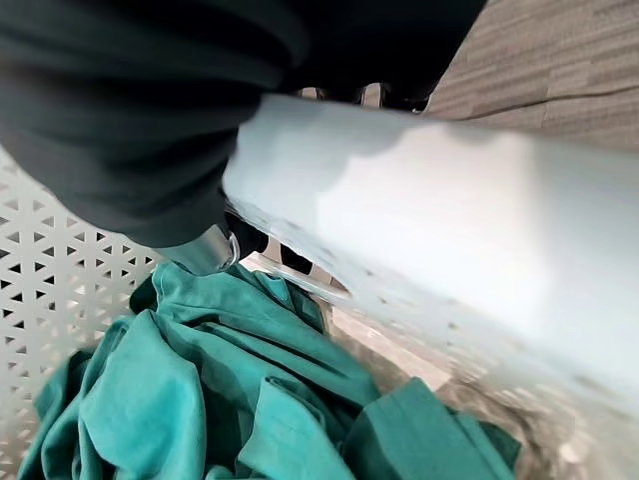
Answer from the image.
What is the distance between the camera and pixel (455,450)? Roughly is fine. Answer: 13 centimetres
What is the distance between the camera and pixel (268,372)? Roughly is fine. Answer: 16 centimetres
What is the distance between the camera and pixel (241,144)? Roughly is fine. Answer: 6 centimetres
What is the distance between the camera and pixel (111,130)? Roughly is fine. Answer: 5 centimetres
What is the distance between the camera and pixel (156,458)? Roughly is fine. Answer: 15 centimetres
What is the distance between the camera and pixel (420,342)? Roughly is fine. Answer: 10 centimetres
